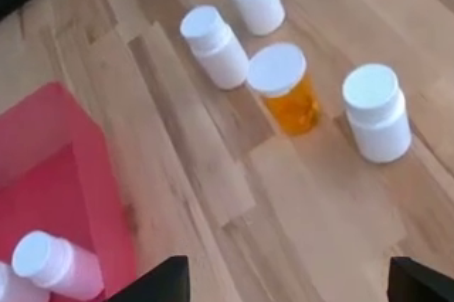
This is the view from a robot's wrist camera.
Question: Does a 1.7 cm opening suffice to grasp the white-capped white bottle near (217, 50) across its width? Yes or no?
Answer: No

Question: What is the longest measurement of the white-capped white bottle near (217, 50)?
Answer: Approx. 7.7 cm

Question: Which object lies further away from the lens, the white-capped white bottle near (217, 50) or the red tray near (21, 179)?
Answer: The red tray

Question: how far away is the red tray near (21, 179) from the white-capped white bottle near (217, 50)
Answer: Approx. 26.5 cm

